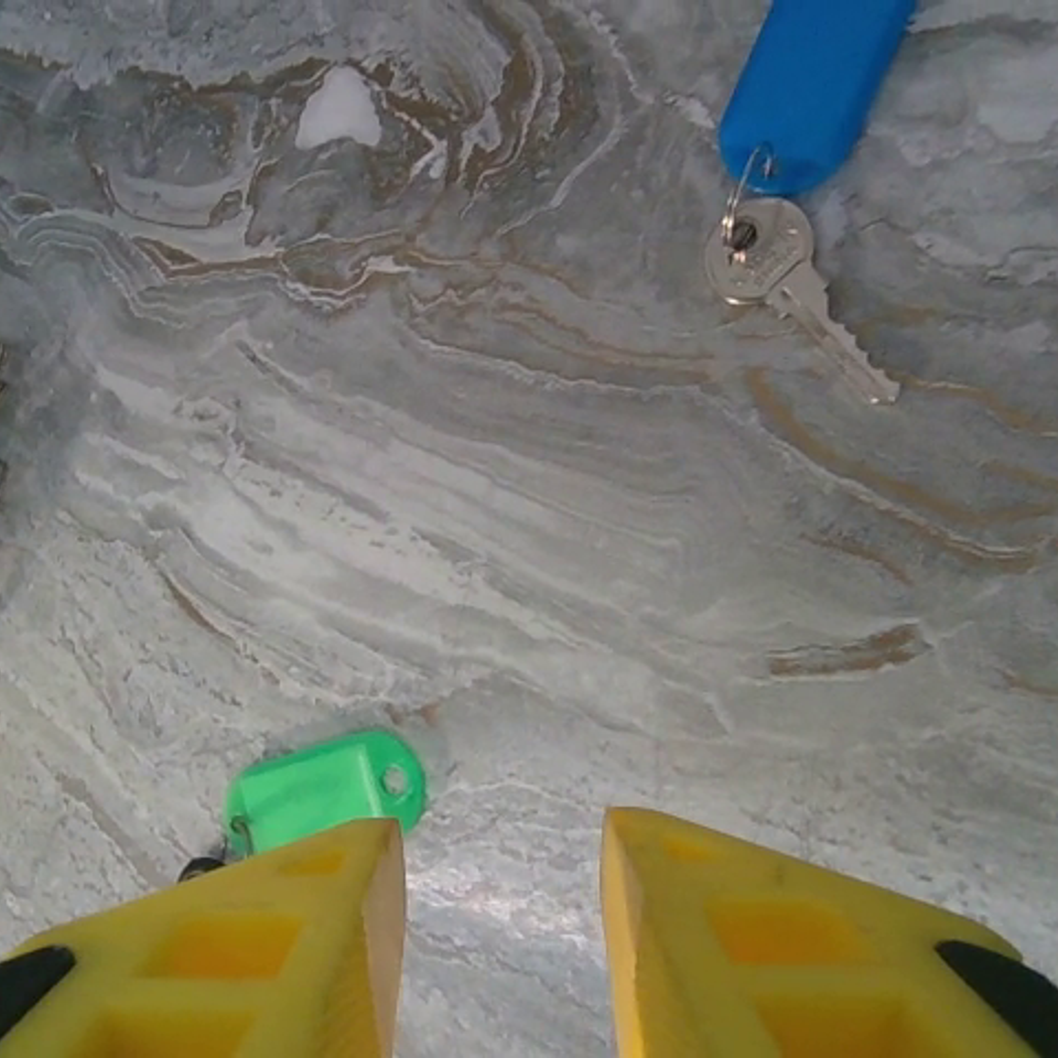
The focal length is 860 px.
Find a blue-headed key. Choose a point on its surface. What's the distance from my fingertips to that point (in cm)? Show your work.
Where the fingertips would meet: pixel (504, 855), depth ≈ 9.3 cm
Blue-headed key: pixel (796, 111), depth ≈ 14.0 cm
Ahead = object depth - fingertip depth = 14.0 - 9.3 = 4.7 cm
Right of the fingertips ≈ 4.8 cm
Down from the fingertips ≈ -10.4 cm
Distance = sqrt(ahead^2 + right^2 + down^2) = sqrt(4.7^2 + 4.8^2 + (-10.4)^2) = 12.4 cm
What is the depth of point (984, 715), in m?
0.130
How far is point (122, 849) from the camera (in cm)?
19.9
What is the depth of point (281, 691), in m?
0.183
